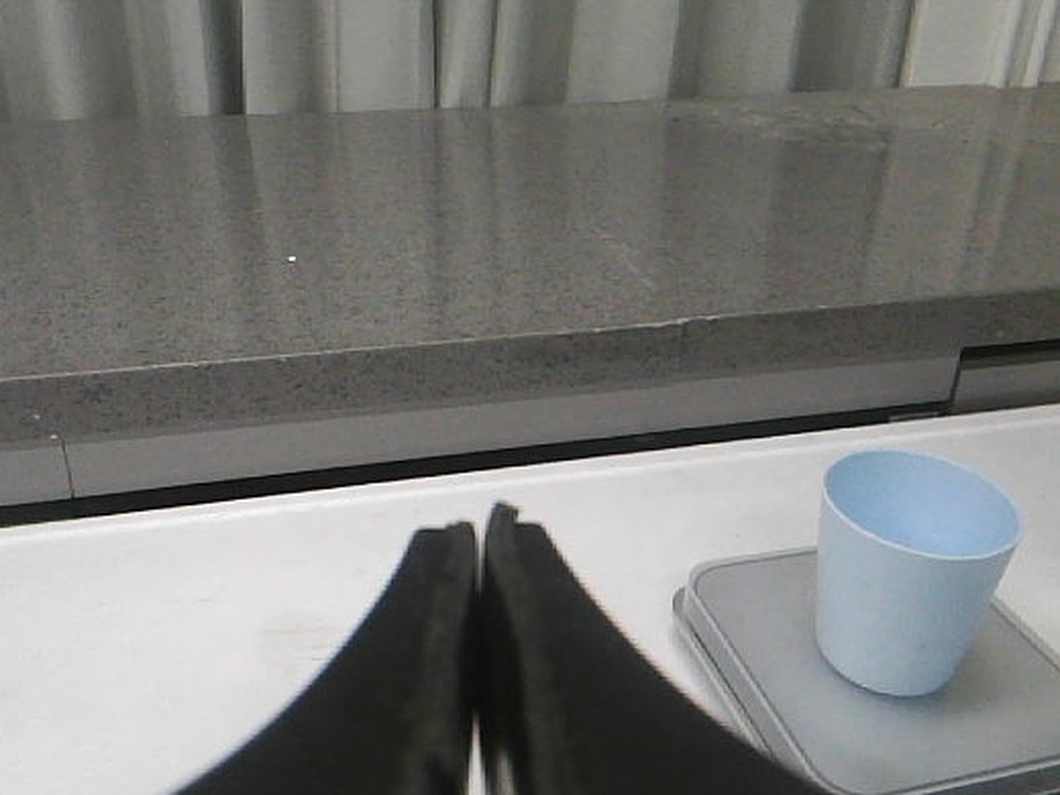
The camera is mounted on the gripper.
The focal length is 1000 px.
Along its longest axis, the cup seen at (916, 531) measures 9.9cm.
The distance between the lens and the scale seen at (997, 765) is 38.9cm.
